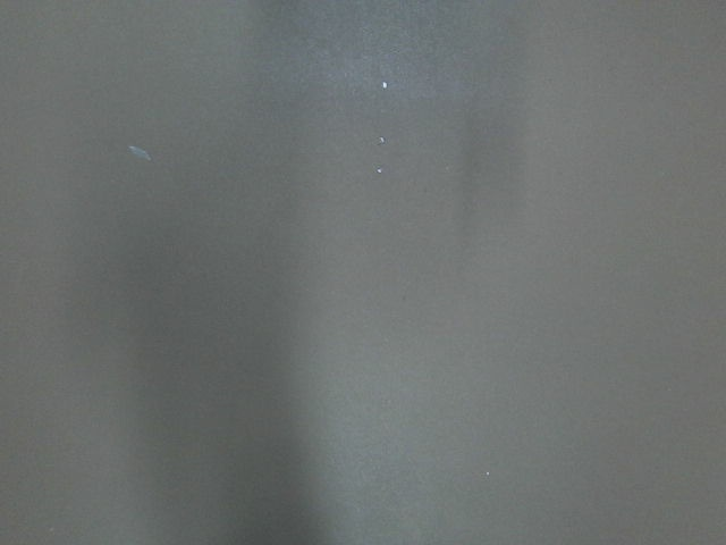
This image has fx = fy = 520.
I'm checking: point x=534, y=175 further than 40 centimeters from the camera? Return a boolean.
false
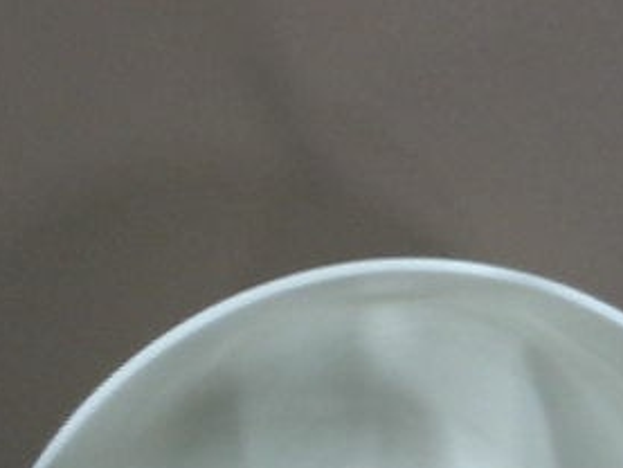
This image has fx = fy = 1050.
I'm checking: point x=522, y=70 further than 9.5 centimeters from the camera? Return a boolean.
true
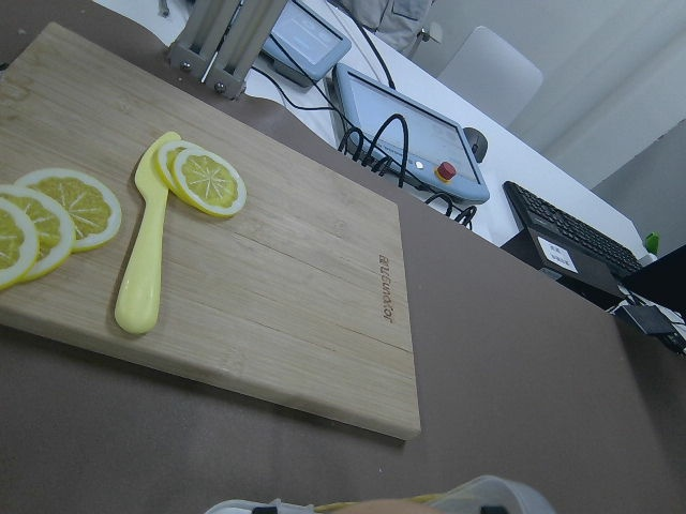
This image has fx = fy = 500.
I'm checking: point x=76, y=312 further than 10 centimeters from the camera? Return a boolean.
true
